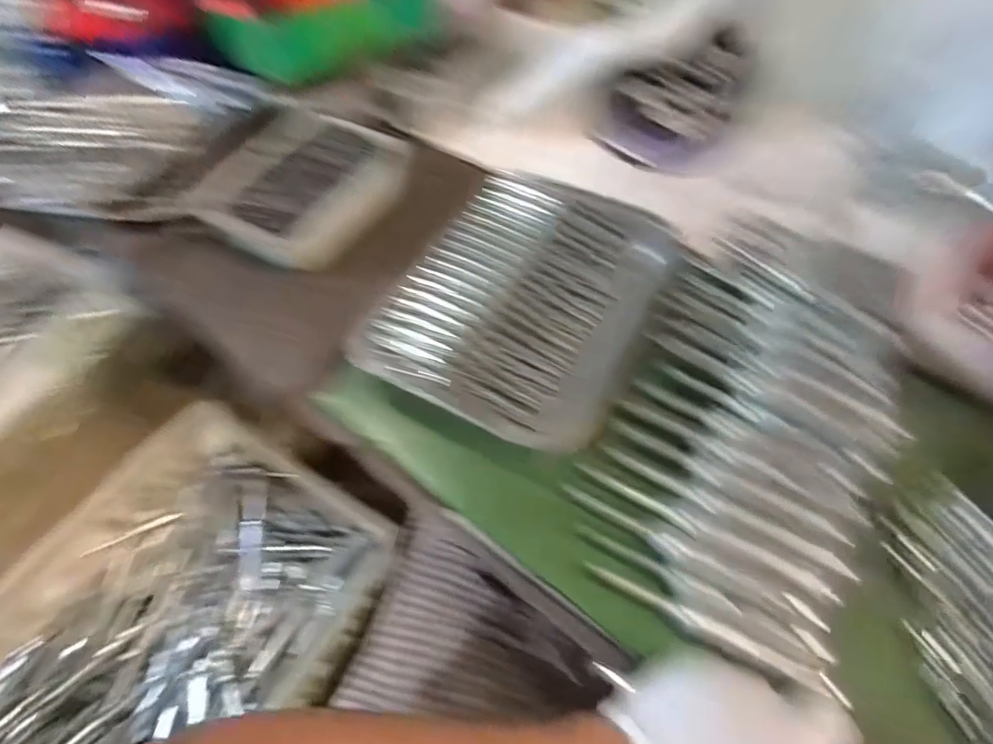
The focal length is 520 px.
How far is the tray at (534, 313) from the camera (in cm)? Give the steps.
Opposite edges: (574, 188), (458, 416)
Physical size ≈ 21.4 cm
Apparent size = √((574 - 458)² + (416 - 188)²) = 256 px
Depth = focal length × physical size / apparent size = 520 × 21.4 / 256 = 43.5 cm
